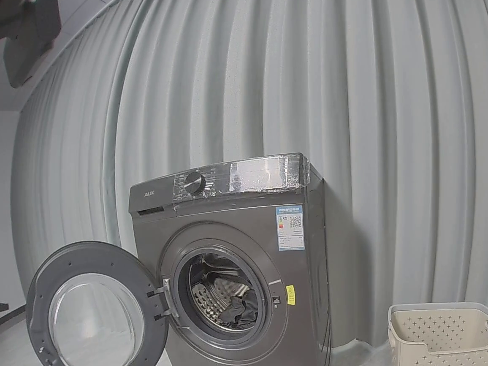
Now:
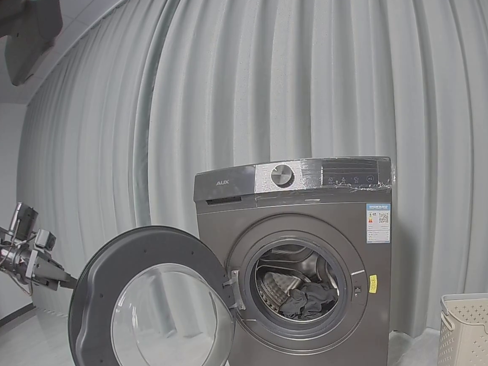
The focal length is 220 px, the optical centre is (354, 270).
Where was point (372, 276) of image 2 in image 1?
[289, 286]
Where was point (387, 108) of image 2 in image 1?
[338, 101]
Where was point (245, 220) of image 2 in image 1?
[169, 230]
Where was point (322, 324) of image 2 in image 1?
[249, 334]
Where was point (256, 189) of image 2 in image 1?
[174, 198]
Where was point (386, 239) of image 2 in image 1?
[300, 246]
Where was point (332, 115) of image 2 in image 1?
[280, 114]
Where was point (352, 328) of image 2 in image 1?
[277, 340]
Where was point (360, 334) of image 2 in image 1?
[286, 347]
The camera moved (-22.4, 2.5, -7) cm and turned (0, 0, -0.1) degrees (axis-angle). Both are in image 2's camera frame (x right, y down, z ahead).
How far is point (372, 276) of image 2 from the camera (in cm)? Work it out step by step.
Match in image 1: (289, 286)
Lens distortion: small
Without the rotation = (289, 286) rotated by (0, 0, 0.1) degrees = (289, 286)
Parallax in x = 289 − 372 = -83 px
Pixels from centre = 289 − 354 = -65 px
Depth = (focal length × move right − pixels from centre × move ahead) ÷ parallax = (220 × (-22.4) − (-65) × (-7)) ÷ (-83) = (-4928 − 455) ÷ (-83) = -5383 ÷ (-83) = 64.9 cm
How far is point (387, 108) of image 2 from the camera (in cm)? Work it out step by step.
Match in image 1: (338, 101)
Lens distortion: too large to triangulate
Depth by eye ≈ 87.3 cm
